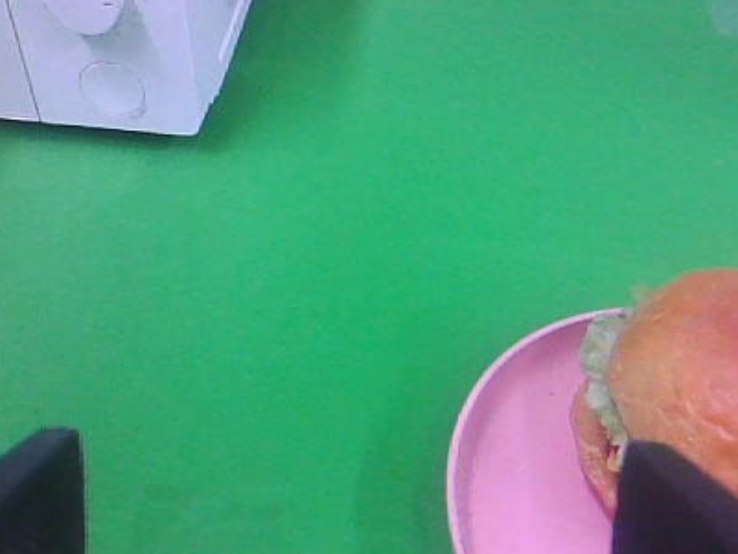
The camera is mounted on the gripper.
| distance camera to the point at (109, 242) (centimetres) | 47.9 |
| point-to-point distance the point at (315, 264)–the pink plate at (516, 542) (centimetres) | 17.6 |
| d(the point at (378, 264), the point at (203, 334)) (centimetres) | 9.7 |
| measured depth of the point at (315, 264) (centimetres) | 47.4 |
